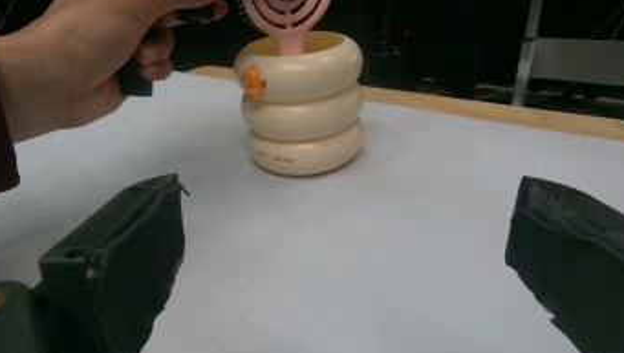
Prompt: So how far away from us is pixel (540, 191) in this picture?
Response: 0.082 meters.

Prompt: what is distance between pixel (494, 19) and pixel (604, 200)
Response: 1.612 meters.

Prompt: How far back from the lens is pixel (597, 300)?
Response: 0.068 meters.

